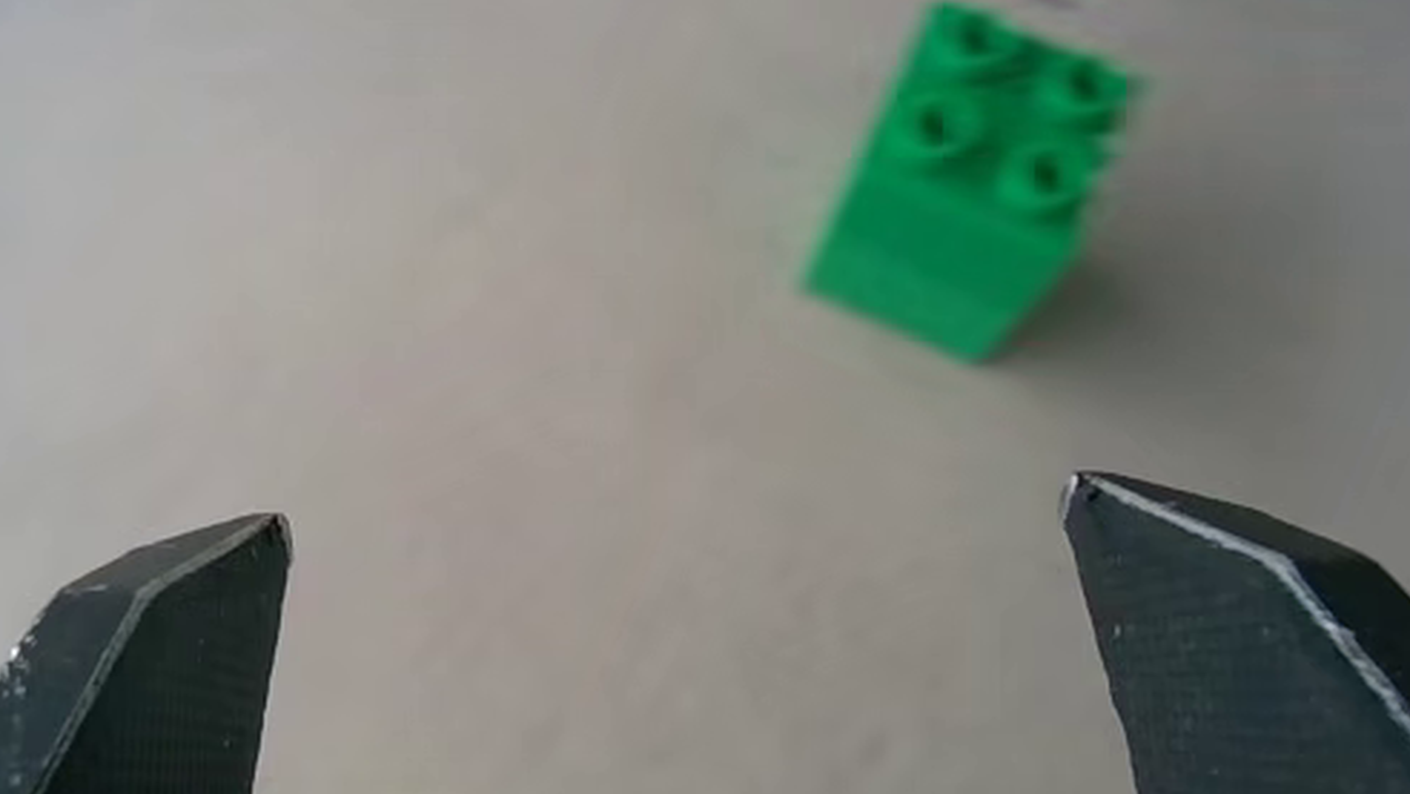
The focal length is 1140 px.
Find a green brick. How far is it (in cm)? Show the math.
Position in the image: (955, 233)
Edges: (912, 330), (1044, 40)
Size in pixels = √((1044 - 912)² + (330 - 40)²) = 319 px
True size ≈ 4.3 cm
Distance = focal length · true size / size in pixels = 1140 · 4.3 / 319 = 15.4 cm
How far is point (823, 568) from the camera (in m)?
0.17
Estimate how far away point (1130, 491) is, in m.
0.09
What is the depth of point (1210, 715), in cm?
7.9
